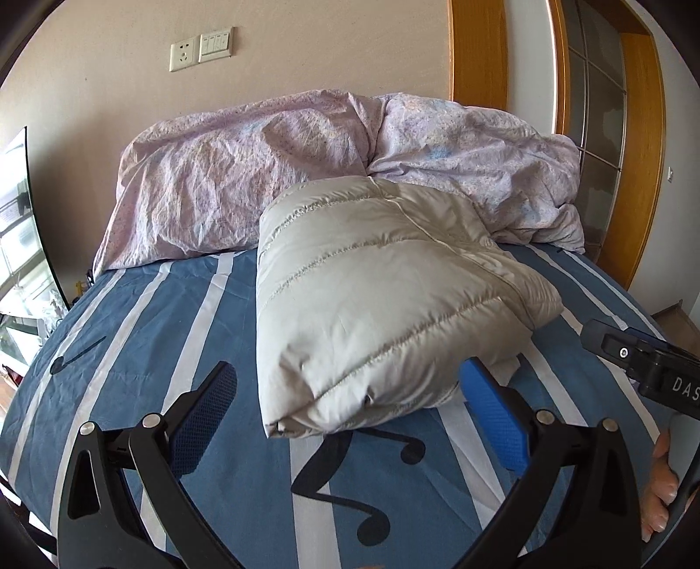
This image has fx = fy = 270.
Question: From where the camera is, is the surface at (356, 516) the more distant one compared to the crumpled lilac duvet located at (271, 174)?
Answer: No

Question: Compare the surface at (242, 75) with the surface at (465, 306): which one is closer to the camera?
Answer: It looks like the surface at (465, 306) is nearer.

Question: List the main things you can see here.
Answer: Bed, puffy folded item, floral bedding, wall sockets, gripper, hand

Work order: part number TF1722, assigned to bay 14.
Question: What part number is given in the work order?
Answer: TF1722

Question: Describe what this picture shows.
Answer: A puffy, pale quilted item lies folded on a bed with a blue and white striped cover, with crumpled floral bedding behind it and black gripper jaws in front.

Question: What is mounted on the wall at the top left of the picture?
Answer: A power socket and a switch plate

Question: what depth is the bed located at (131, 381) at
Answer: I'd estimate 8.4 inches.

Question: How far off is the folded puffy jacket located at (372, 296) from whoever took this picture?
Answer: Estimated at 7.0 inches.

